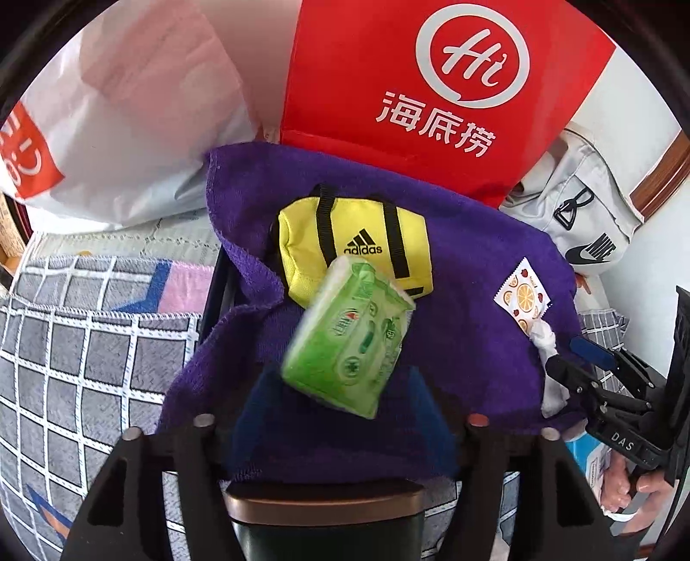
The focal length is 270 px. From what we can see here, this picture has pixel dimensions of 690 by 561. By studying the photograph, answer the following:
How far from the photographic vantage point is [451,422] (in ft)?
0.242

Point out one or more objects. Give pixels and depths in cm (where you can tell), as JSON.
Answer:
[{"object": "knotted white cloth", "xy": [546, 345], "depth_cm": 18.8}, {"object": "orange-print sachet", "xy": [522, 298], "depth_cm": 21.1}, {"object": "checked grey sheet", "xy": [86, 345]}, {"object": "purple towel", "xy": [475, 328], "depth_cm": 19.0}, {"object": "red Hi bag", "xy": [431, 86], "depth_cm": 12.7}, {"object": "white plastic bag", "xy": [121, 112]}]

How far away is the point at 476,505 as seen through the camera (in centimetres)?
4.2

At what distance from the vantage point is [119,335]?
12.3cm

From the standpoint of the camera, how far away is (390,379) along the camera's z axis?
0.153 metres

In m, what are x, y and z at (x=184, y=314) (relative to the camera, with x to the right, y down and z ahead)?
(-0.096, 0.009, 0.143)

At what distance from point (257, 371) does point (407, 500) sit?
8.0 centimetres

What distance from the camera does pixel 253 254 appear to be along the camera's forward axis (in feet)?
0.434

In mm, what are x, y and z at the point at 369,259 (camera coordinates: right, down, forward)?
(18, -26, 170)

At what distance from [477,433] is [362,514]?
5.0cm

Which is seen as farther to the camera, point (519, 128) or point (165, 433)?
point (519, 128)

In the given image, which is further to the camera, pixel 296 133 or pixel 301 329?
pixel 296 133

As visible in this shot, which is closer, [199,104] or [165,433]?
[165,433]

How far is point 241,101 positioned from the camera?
138 millimetres

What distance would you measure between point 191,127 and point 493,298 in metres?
0.264

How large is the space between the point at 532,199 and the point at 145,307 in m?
0.382

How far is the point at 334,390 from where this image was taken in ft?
0.377

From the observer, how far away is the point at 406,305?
0.478ft
